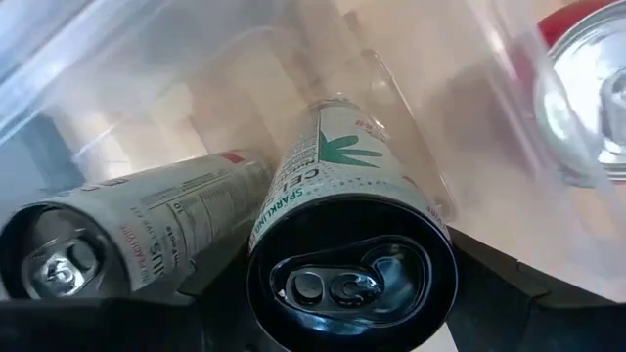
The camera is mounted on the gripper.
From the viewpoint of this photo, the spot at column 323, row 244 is 7.6 centimeters away.
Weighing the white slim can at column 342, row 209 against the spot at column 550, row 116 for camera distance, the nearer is the white slim can at column 342, row 209.
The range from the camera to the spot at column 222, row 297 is 6.9 centimeters.
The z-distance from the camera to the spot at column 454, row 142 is 21.9 centimeters.
